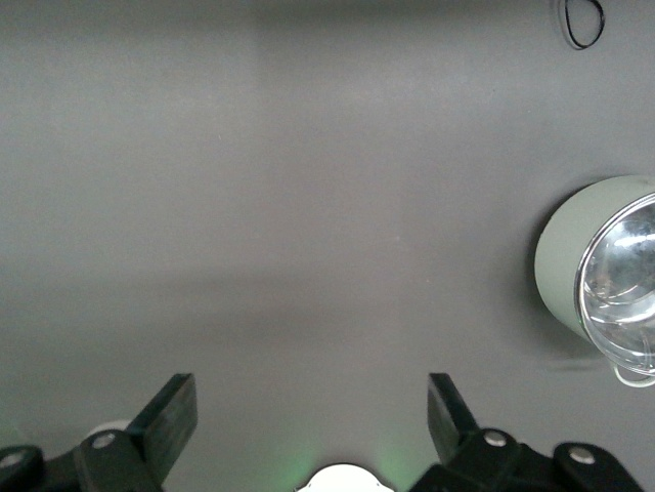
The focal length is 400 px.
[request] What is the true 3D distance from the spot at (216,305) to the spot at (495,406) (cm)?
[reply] It's about 50.4 cm.
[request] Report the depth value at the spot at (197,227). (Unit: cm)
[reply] Depth: 61.6 cm.
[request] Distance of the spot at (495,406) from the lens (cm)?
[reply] Roughly 67.6 cm.
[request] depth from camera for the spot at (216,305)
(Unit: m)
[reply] Looks like 0.647 m.
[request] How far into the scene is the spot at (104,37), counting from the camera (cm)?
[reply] The depth is 55.7 cm.
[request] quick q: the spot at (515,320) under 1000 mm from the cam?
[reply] yes
